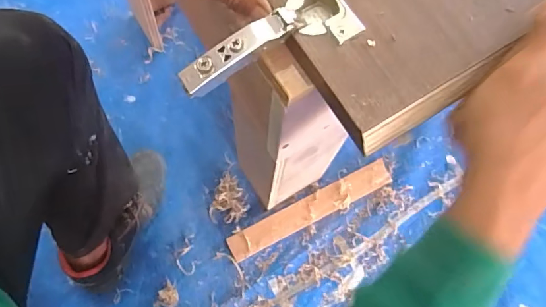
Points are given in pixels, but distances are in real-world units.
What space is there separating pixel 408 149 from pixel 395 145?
0.03 m

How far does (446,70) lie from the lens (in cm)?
28.2

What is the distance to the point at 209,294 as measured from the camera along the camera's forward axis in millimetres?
844

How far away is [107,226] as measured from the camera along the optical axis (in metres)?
0.73

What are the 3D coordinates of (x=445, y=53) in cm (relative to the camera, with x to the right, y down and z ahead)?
(11.4, -6.7, 28.6)

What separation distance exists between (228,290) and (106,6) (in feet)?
2.31

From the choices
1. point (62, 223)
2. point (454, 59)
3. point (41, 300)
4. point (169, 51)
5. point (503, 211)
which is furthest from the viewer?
point (169, 51)

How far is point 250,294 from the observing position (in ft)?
2.77

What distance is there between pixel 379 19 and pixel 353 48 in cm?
3.0

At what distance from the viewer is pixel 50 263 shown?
0.81 metres

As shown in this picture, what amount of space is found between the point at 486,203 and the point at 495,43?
113mm

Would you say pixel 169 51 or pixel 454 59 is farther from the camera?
pixel 169 51

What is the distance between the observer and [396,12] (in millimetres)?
295

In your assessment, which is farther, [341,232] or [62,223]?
[341,232]

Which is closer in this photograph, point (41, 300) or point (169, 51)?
point (41, 300)

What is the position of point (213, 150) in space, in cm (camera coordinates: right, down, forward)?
(-12.6, -0.6, 90.8)

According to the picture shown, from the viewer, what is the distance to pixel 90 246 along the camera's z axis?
0.72m

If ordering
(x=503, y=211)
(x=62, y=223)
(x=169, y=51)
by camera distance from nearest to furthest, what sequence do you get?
(x=503, y=211), (x=62, y=223), (x=169, y=51)

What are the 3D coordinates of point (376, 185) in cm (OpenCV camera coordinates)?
(21.6, 6.7, 90.2)

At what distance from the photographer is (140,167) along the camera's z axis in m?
0.85

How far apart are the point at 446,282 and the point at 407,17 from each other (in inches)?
6.84

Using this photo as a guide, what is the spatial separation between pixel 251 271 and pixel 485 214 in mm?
663

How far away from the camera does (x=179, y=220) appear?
87.4 centimetres
